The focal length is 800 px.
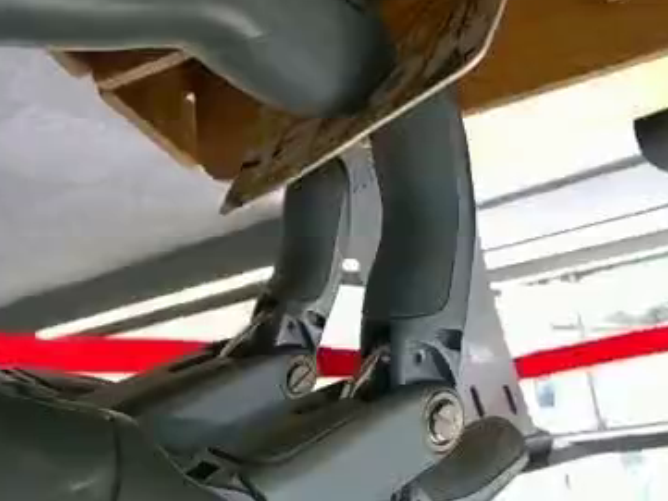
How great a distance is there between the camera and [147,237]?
3384 mm

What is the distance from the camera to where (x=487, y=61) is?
15.0 centimetres

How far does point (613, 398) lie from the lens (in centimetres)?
400.5

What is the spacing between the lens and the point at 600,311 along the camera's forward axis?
4.121 m

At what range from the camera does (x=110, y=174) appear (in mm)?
2749

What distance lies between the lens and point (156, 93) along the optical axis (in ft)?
0.595

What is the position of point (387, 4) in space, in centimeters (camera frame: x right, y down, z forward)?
(0.9, -4.2, 13.3)

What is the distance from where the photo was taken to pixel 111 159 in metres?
2.653

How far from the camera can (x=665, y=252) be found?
3.998 meters

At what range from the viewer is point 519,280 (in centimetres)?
426.3

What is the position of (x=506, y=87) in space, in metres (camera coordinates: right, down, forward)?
(0.033, -0.031, 0.148)
